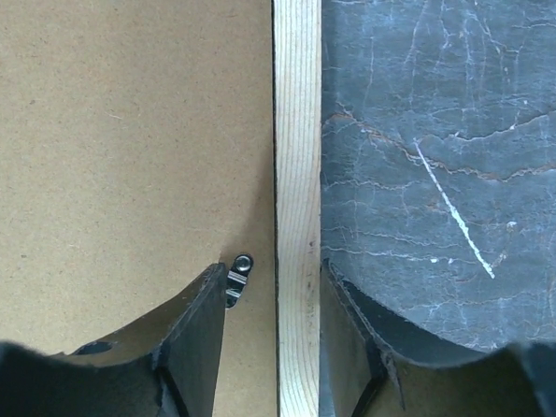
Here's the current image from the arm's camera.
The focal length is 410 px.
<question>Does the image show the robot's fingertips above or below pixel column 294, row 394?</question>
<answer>above</answer>
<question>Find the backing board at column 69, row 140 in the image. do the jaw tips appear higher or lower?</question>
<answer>lower</answer>
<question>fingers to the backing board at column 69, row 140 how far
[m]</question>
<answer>0.089 m</answer>
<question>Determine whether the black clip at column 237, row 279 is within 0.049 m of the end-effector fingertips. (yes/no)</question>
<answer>yes</answer>
